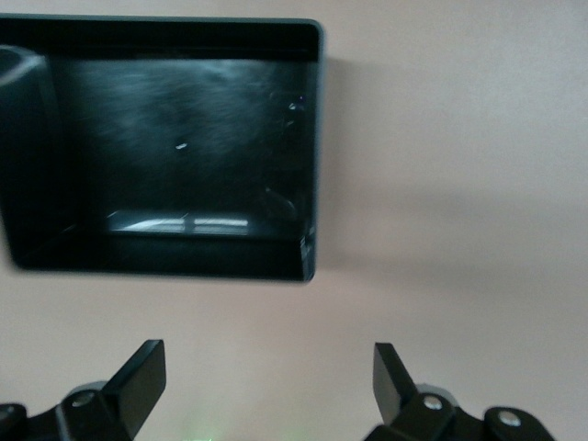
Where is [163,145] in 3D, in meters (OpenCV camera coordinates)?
(-0.157, -0.090, 0.418)

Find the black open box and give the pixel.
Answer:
(310, 139)

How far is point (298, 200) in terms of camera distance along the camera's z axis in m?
0.434

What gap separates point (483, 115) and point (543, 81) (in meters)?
0.069

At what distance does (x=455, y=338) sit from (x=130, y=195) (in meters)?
0.473

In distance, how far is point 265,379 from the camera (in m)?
0.524

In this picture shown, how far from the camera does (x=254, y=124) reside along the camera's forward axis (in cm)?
40.7

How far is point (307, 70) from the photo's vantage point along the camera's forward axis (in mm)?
386

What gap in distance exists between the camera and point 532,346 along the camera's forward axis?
492mm

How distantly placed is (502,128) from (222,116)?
0.318 metres

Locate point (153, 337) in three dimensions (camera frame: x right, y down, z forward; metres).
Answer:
(-0.204, 0.165, 0.505)

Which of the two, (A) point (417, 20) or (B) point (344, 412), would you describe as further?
(B) point (344, 412)

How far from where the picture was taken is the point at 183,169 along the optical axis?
1.397ft

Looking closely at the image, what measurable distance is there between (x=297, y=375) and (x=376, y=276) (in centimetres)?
19.4

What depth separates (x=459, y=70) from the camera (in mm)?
383

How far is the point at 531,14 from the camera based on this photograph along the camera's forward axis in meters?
0.364

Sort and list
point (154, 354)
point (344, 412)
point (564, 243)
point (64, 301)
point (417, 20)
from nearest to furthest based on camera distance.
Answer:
point (154, 354), point (417, 20), point (564, 243), point (64, 301), point (344, 412)

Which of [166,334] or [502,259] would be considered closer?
[502,259]
